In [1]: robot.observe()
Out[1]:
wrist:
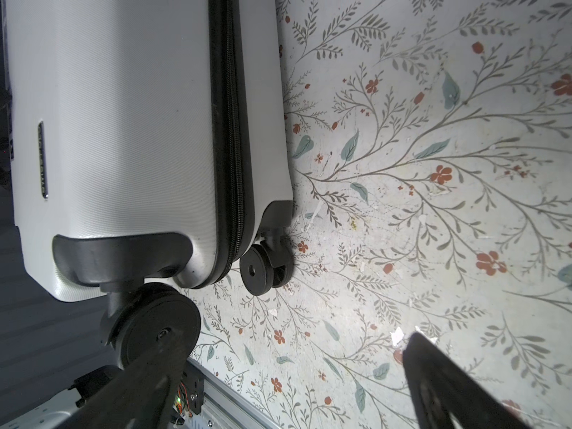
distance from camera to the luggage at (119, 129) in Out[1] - 0.160 meters
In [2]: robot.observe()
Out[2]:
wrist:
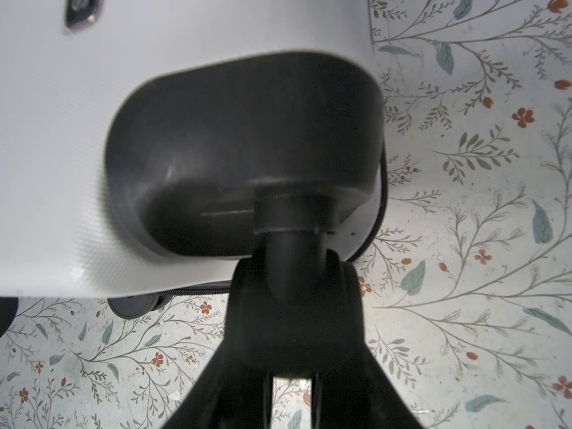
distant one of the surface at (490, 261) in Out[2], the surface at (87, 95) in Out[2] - the surface at (490, 261) in Out[2]
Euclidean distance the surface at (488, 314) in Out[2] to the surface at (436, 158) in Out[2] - 0.137 meters
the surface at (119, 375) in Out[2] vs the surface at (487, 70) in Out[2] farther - the surface at (119, 375) in Out[2]
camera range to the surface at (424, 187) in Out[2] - 0.229 meters
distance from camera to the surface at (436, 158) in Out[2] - 0.228 meters
